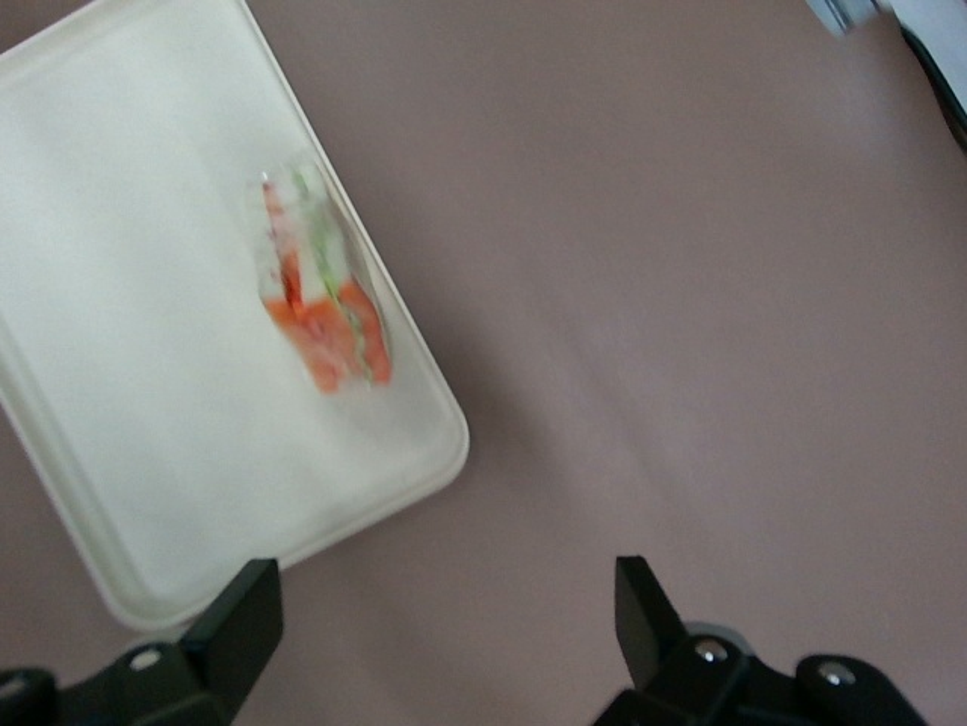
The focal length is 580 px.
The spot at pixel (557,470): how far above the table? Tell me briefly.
It's 0.0 centimetres up.

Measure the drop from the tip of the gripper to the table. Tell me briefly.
The tips are 22.5 centimetres up.

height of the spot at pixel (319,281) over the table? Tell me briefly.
It's 10.3 centimetres up.

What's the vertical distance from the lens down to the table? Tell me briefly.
The camera is at 37.8 centimetres.

